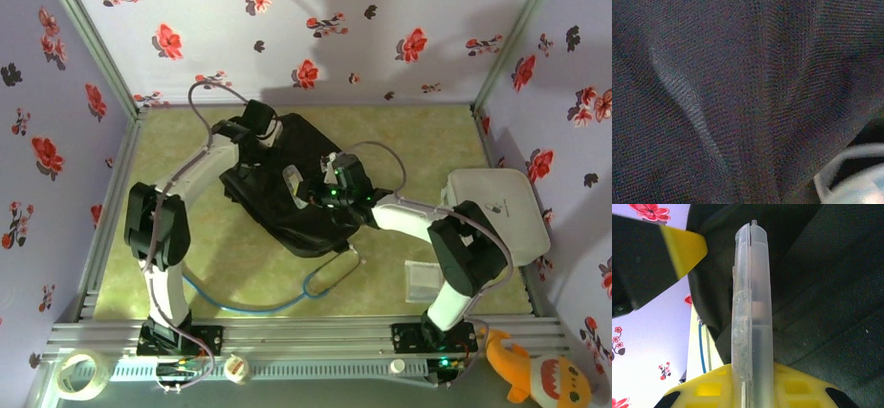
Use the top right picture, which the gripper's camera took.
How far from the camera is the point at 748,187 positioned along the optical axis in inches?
3.52

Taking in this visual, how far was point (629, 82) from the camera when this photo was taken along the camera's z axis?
0.403 feet

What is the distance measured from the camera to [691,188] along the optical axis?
10.9 cm

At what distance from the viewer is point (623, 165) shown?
0.375ft

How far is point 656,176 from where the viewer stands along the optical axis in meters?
0.112

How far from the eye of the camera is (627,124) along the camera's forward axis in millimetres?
117

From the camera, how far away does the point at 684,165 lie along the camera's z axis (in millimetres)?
111

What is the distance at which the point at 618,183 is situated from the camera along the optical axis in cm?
11.4

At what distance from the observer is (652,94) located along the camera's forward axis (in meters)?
0.118
